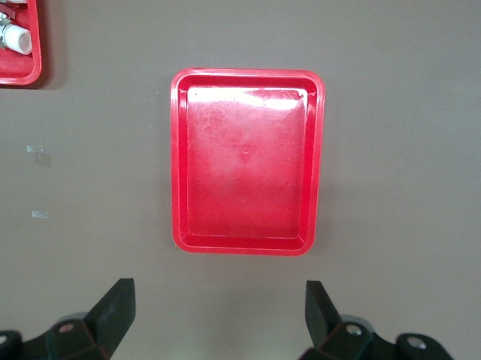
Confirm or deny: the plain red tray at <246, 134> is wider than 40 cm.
No.
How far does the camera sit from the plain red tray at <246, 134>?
The camera is 53 cm from the plain red tray at <246, 134>.
